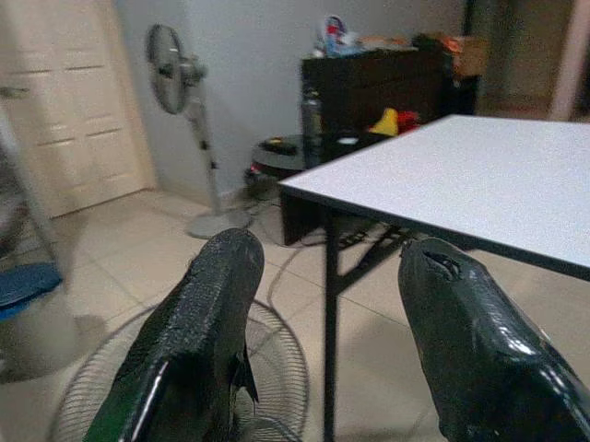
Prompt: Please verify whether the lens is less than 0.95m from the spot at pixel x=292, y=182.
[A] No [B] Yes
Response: [B] Yes

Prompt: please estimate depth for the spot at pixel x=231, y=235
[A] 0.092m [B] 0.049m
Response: [A] 0.092m

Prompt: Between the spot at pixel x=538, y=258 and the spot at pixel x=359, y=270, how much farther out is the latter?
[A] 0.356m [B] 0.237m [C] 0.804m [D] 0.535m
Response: [A] 0.356m

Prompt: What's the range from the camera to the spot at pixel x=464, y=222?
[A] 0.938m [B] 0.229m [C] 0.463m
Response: [C] 0.463m

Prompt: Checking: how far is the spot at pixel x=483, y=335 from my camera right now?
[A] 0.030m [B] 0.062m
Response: [B] 0.062m

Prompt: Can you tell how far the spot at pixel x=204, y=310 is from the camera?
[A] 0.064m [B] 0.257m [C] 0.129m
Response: [A] 0.064m

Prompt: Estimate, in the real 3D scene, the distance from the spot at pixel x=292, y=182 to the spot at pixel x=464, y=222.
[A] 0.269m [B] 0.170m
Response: [A] 0.269m

